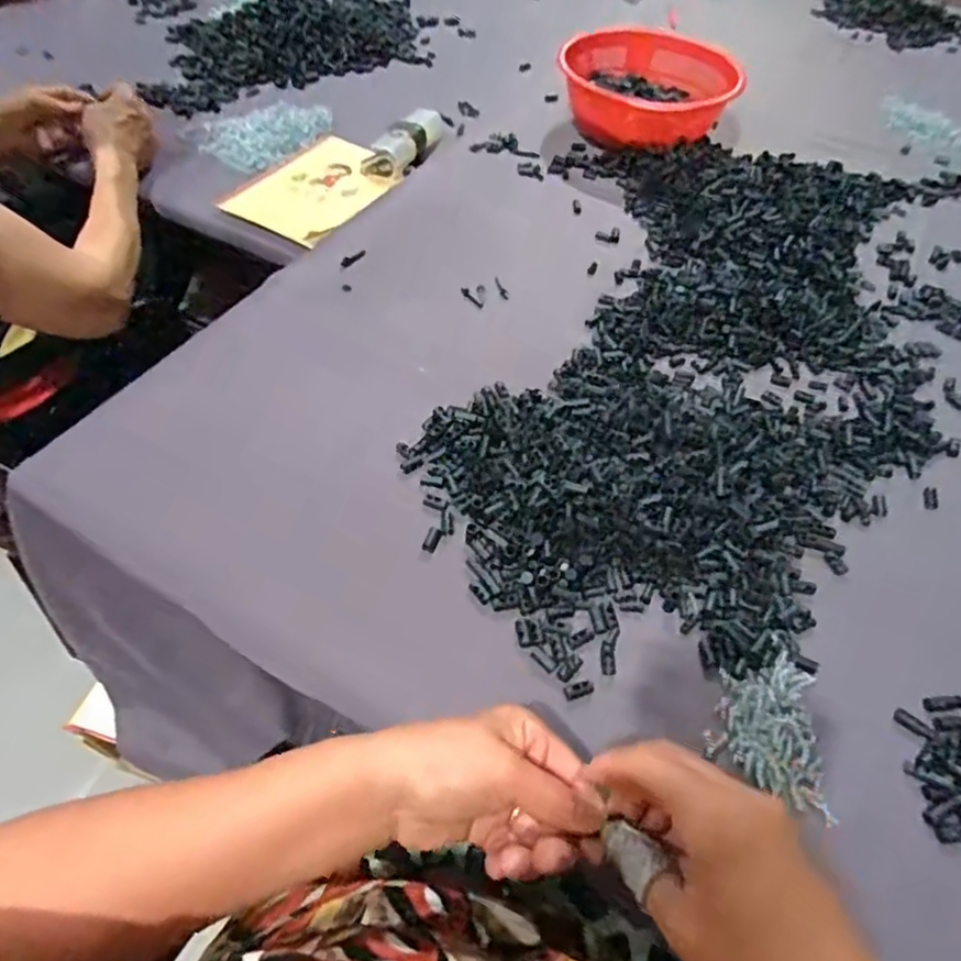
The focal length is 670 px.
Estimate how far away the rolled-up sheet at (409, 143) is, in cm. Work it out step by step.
Endpoints: (368, 175), (434, 110)
Actual span ≈ 12.0 cm
Apparent span = √((434 - 368)² + (175 - 110)²) = 93 px
Depth = focal length × actual span / apparent span = 670 × 12.0 / 93 = 86.5 cm
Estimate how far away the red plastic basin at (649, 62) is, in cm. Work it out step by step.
Endpoints: (565, 87), (745, 87)
Actual span ≈ 24.7 cm
Apparent span = 745 - 565 = 180 px
Depth = focal length × actual span / apparent span = 670 × 24.7 / 180 = 91.9 cm
